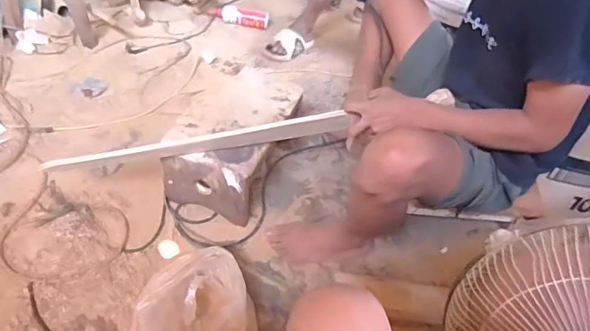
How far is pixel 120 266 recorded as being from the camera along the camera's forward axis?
100.5cm

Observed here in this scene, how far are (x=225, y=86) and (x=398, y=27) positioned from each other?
47.5 centimetres

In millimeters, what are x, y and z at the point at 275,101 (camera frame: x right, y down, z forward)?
(-51, -166, 1180)

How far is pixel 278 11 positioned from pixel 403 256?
156.0cm

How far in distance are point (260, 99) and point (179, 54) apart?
2.028ft

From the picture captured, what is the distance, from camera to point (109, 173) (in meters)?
1.205

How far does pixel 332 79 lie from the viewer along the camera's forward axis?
162.2cm

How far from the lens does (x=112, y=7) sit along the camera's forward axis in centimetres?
186.5

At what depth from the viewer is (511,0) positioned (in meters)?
0.794

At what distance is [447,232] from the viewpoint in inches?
46.81

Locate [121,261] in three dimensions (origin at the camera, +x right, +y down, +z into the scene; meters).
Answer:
(-0.389, 0.216, 1.012)

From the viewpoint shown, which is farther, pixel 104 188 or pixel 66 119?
pixel 66 119

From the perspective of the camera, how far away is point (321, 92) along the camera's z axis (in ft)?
5.230

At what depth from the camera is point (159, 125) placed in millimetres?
1368

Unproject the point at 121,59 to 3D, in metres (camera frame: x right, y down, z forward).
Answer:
(-0.608, -0.373, 1.589)

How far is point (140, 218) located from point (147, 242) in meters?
0.084

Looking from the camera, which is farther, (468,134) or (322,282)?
(322,282)

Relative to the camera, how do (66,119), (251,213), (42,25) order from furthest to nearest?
(42,25), (66,119), (251,213)

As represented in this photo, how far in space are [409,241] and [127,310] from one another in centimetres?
68.1

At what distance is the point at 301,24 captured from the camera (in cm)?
173.5

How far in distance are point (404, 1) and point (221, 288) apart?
82.4 cm

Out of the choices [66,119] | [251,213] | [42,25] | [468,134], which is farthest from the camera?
[42,25]

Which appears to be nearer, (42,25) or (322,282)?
(322,282)
